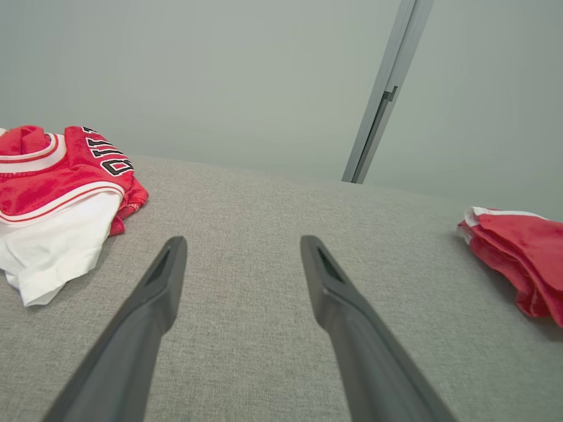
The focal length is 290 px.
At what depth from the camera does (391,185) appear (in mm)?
871

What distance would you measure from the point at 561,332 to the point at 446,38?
26.05 inches

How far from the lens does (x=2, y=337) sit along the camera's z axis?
161 millimetres

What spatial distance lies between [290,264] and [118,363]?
0.22 meters

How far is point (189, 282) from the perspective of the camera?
8.98 inches

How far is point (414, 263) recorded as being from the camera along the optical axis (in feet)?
1.02

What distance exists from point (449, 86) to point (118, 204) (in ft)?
2.60

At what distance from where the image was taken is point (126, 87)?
2.177 ft

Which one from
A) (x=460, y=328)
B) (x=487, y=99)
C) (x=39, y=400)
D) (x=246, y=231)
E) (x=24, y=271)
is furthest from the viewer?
(x=487, y=99)

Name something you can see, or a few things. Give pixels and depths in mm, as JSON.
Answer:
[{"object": "folded garment", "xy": [549, 270], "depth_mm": 270}, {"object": "jerseys", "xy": [34, 200], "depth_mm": 249}]

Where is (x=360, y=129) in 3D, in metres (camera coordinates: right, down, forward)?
(0.202, -0.210, 0.773)

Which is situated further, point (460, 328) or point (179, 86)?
point (179, 86)

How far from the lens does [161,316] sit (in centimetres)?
7.4

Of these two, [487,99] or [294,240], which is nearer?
[294,240]

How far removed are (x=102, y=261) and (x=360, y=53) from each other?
2.249 ft

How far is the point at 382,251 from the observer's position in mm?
319

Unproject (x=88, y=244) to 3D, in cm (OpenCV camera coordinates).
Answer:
(-15.3, 2.6, 21.1)

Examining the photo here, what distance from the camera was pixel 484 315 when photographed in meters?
0.27
